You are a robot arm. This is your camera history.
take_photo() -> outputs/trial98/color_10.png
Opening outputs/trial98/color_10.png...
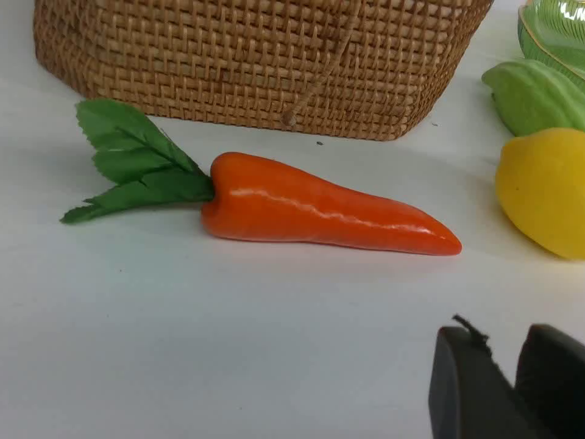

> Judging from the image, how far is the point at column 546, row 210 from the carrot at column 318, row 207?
13.2 cm
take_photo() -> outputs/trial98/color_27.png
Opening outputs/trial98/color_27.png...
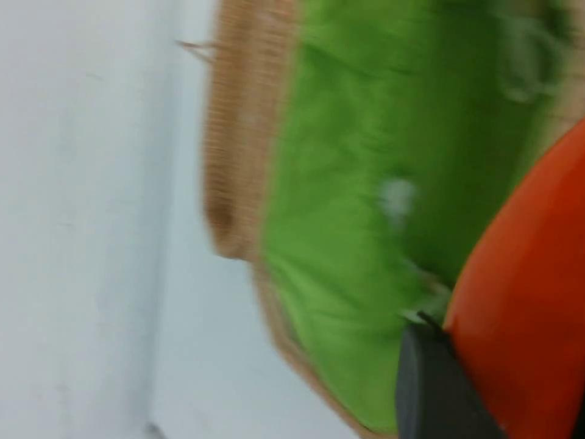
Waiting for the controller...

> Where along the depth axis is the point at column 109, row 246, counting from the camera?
59.3 cm
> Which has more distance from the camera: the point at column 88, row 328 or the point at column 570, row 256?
the point at column 88, row 328
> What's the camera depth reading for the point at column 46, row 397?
61.3 cm
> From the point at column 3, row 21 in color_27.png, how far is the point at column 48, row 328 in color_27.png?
31.0 cm
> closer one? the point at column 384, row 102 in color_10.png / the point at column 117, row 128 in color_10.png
the point at column 117, row 128 in color_10.png
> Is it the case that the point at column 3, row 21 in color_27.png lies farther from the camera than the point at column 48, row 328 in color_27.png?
no
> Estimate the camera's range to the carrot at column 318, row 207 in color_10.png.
25.8 cm
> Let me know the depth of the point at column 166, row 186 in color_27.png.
61.2 cm
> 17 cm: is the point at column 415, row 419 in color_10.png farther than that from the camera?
yes
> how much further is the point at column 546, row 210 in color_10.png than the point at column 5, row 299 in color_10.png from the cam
8.8 cm
